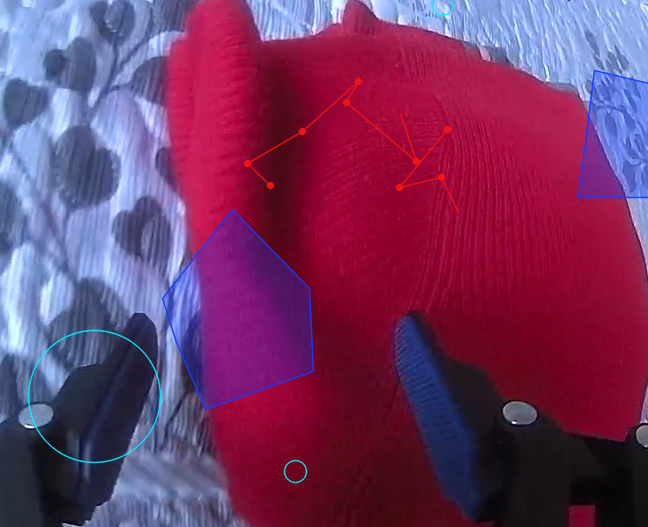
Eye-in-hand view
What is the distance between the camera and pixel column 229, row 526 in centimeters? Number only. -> 13.9
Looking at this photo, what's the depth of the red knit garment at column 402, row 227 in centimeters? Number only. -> 14.2
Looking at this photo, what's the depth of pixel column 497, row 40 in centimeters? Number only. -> 27.2
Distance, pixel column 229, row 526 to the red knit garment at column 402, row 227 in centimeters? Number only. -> 11.0
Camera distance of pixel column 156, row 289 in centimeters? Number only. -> 13.9
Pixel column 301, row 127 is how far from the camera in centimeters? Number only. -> 13.7
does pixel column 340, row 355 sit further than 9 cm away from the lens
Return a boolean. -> True
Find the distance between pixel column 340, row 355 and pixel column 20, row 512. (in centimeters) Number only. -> 8.9
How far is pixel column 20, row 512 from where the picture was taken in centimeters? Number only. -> 5.1
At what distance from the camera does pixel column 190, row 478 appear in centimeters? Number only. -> 13.5
